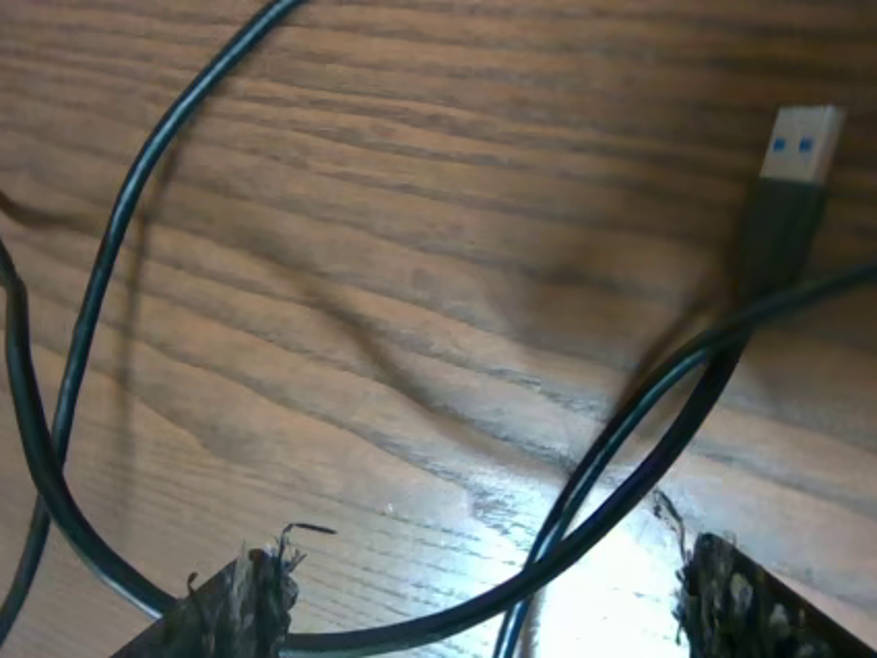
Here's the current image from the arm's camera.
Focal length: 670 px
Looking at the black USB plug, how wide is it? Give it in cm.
1.3

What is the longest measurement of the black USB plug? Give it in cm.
3.6

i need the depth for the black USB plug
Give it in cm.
12.2

